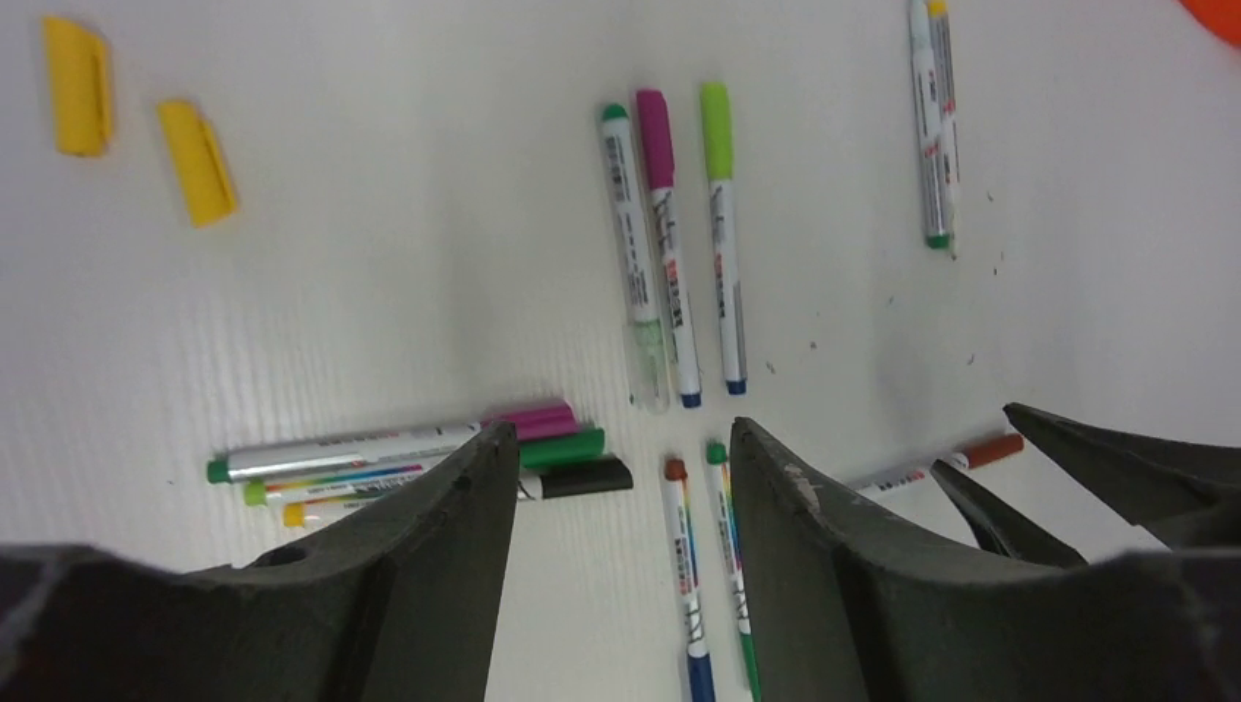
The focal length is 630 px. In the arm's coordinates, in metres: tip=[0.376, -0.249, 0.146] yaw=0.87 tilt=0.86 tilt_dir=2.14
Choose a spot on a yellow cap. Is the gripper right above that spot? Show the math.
Yellow cap: at (294, 512)
Going straight down, the gripper lands at: (527, 377)
Offset right in the image ~ -0.091 m
Offset up in the image ~ -0.048 m
Image right, in the arm's axes = (cos(yaw), sin(yaw)) = (cos(0.87), sin(0.87)) = (0.645, 0.764)
Image up, in the arm's axes = (-sin(yaw), cos(yaw)) = (-0.764, 0.645)
Move = offset right * image right + offset up * image up = -0.091 * (0.645, 0.764) + (-0.048) * (-0.764, 0.645) = (-0.022, -0.100) m
Target = tip + move = (0.376, -0.249) + (-0.022, -0.100) = (0.354, -0.349) m
Distance to move = sqrt((-0.022)**2 + (-0.100)**2) = 0.102 m
Lined up (within 0.02 m)? 0.102 >= 0.02, so no
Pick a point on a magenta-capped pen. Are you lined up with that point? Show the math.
Magenta-capped pen: at (653, 108)
Going straight down, the gripper lands at: (527, 377)
Offset right in the image ~ 0.054 m
Offset up in the image ~ 0.113 m
Image right, in the arm's axes = (cos(yaw), sin(yaw)) = (cos(0.87), sin(0.87)) = (0.645, 0.764)
Image up, in the arm's axes = (-sin(yaw), cos(yaw)) = (-0.764, 0.645)
Move = offset right * image right + offset up * image up = 0.054 * (0.645, 0.764) + 0.113 * (-0.764, 0.645) = (-0.052, 0.114) m
Target = tip + move = (0.376, -0.249) + (-0.052, 0.114) = (0.324, -0.135) m
Distance to move = sqrt((-0.052)**2 + 0.114**2) = 0.125 m
Lined up (within 0.02 m)? 0.125 >= 0.02, so no
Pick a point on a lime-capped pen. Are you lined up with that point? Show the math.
Lime-capped pen: at (717, 110)
Going straight down, the gripper lands at: (527, 377)
Offset right in the image ~ 0.084 m
Offset up in the image ~ 0.116 m
Image right, in the arm's axes = (cos(yaw), sin(yaw)) = (cos(0.87), sin(0.87)) = (0.645, 0.764)
Image up, in the arm's axes = (-sin(yaw), cos(yaw)) = (-0.764, 0.645)
Move = offset right * image right + offset up * image up = 0.084 * (0.645, 0.764) + 0.116 * (-0.764, 0.645) = (-0.034, 0.139) m
Target = tip + move = (0.376, -0.249) + (-0.034, 0.139) = (0.342, -0.110) m
Distance to move = sqrt((-0.034)**2 + 0.139**2) = 0.143 m
Lined up (within 0.02 m)? 0.143 >= 0.02, so no
